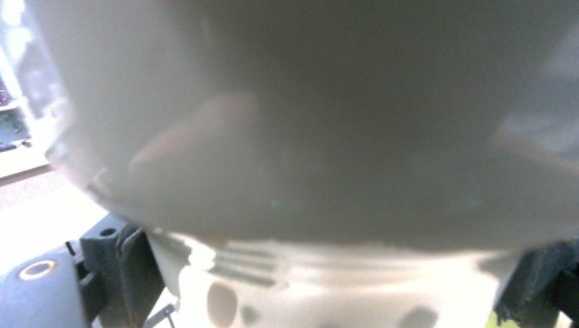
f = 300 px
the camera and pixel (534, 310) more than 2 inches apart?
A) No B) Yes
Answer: B
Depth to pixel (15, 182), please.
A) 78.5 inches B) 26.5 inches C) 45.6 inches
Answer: C
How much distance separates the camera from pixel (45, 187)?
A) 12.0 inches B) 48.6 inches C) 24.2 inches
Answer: B
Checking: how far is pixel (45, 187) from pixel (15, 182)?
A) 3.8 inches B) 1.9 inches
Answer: A
